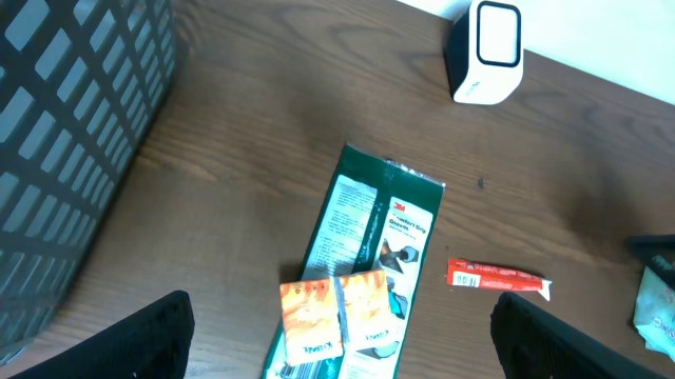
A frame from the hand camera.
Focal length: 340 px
> What's the forward offset of the red packet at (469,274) from the fingertips along the tool axis in millimetres? Just the number.
270
> The red packet left of the gripper? Write 1 for yes and 0 for no.
0
